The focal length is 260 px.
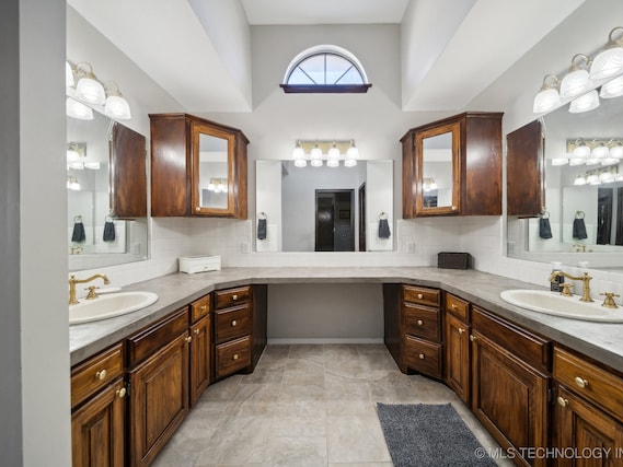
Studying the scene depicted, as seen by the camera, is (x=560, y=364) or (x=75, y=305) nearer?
(x=560, y=364)

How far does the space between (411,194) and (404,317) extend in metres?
1.17

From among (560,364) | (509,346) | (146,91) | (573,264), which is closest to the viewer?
(560,364)

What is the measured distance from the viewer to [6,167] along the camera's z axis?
0.62 m

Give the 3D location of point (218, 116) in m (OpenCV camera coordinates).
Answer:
(-0.97, -1.23, 2.81)

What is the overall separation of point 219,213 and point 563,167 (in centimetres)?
263

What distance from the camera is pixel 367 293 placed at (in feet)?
9.39

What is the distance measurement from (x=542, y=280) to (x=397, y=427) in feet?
4.60

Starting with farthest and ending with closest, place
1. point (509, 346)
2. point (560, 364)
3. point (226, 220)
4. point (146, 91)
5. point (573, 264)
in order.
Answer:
point (226, 220) > point (146, 91) > point (573, 264) > point (509, 346) > point (560, 364)

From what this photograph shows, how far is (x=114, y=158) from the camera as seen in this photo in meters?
1.92

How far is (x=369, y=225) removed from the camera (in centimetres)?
282

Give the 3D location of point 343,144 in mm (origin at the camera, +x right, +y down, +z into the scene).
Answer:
(353, -957, 2815)

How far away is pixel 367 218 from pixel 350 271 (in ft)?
2.14

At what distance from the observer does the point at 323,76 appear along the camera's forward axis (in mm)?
2856

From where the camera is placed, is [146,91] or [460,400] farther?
[146,91]

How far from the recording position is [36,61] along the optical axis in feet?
2.17

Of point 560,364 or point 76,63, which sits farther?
point 76,63

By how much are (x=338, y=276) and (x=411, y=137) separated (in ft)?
4.95

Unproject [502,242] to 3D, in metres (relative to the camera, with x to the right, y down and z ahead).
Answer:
(1.66, 0.08, 2.19)

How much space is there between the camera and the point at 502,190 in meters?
2.18

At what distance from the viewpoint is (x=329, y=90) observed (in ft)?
9.03

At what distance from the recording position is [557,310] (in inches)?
58.6

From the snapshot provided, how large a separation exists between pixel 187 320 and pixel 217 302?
1.18ft
